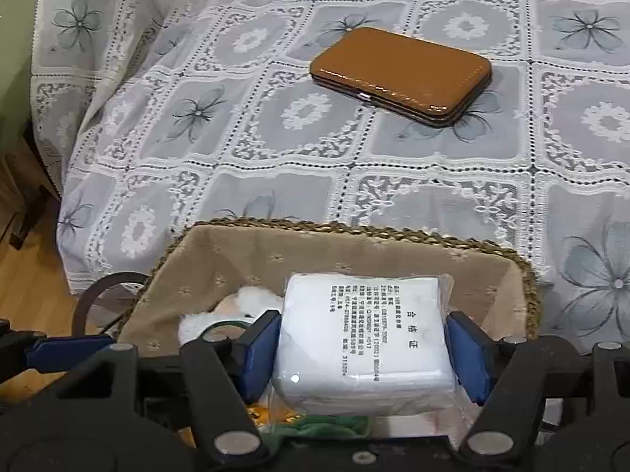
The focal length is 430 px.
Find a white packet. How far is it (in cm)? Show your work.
Position in the image: (360, 343)
Endpoints: (279, 342), (445, 347)
Span in the image = √((445 − 279)² + (347 − 342)²) = 166 px
Real span ≈ 4.9 cm
Distance = focal length × real span ÷ span in the image = 430 × 4.9 ÷ 166 = 12.7 cm
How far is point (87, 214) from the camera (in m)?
0.368
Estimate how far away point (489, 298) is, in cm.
23.8
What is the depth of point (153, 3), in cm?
50.3
